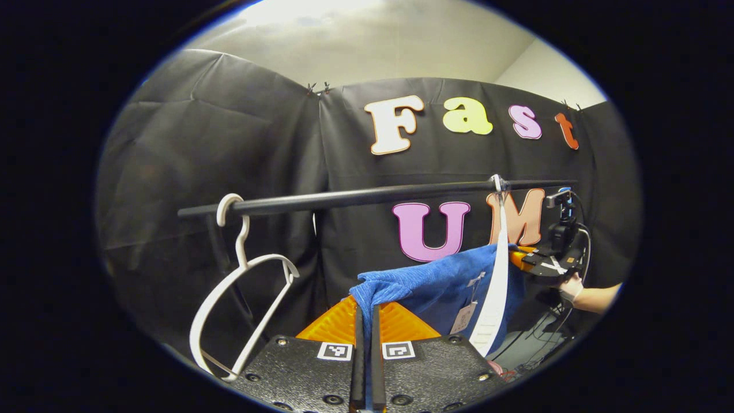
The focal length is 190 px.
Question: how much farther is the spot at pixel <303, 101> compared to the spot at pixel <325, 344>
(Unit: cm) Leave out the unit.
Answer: 63.1

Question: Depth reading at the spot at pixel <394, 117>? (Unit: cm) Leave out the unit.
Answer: 71.6

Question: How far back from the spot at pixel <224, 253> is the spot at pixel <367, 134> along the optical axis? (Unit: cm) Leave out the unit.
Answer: 59.2

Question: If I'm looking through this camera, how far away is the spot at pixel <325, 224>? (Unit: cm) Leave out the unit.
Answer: 82.5

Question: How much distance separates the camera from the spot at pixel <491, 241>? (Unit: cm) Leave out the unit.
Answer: 64.6

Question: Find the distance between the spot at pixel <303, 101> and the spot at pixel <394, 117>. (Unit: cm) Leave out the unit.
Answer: 43.1

